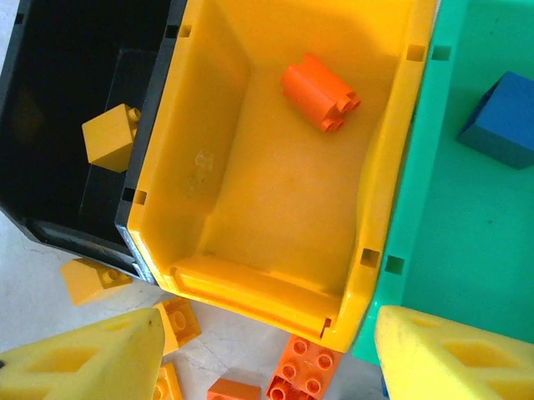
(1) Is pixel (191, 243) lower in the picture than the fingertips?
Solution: No.
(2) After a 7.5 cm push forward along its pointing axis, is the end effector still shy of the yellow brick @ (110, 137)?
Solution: yes
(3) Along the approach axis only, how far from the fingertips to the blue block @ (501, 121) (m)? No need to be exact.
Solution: Looks like 0.10 m.
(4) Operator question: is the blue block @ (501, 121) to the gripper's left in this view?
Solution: no
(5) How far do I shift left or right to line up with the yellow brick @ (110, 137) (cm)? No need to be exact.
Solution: 11 cm left or so.
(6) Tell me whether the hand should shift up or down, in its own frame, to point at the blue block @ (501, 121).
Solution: It's up in the gripper's frame.
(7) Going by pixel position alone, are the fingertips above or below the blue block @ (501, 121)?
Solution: In the photo, the fingertips are below the blue block @ (501, 121).
